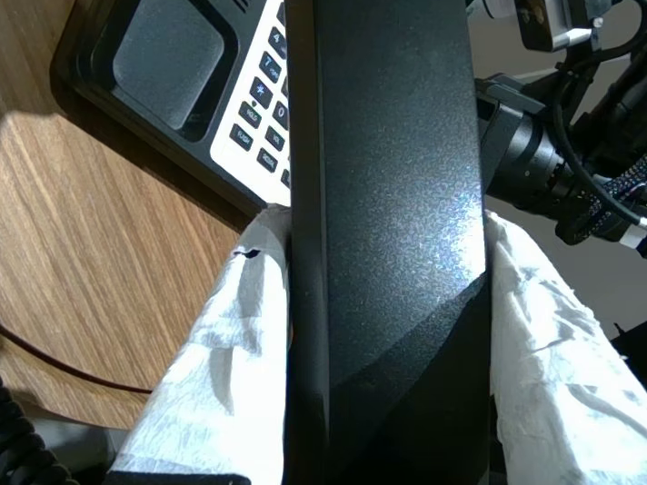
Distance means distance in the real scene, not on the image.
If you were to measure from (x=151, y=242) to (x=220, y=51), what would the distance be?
9.4 centimetres

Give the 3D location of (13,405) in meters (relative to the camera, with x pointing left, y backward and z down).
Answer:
(0.090, -0.172, 0.048)

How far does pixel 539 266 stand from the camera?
3.63 inches

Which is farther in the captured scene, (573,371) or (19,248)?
(19,248)

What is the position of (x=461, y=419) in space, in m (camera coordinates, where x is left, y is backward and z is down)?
(-0.022, -0.093, 0.028)

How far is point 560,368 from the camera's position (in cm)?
7.4

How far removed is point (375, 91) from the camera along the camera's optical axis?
0.327 feet

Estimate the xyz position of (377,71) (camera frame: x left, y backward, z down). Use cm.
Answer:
(-0.9, -10.0, -2.9)

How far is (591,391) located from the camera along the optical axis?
71 millimetres

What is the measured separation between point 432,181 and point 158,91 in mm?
182

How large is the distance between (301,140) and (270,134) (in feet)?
0.673

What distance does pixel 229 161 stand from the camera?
279 mm

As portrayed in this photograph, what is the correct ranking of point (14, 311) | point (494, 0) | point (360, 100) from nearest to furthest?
point (360, 100)
point (14, 311)
point (494, 0)

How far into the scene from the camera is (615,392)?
2.78 inches

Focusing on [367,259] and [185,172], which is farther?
[185,172]

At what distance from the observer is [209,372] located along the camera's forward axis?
75mm

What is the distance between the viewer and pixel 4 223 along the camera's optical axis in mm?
225

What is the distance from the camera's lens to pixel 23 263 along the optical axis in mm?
231

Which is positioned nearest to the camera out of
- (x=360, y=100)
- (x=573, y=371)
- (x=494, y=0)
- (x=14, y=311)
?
(x=573, y=371)

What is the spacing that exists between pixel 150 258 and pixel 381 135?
207 mm

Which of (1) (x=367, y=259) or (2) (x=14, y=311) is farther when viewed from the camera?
(2) (x=14, y=311)

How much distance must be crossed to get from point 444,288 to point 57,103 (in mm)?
202

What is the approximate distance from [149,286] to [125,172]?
0.055 meters
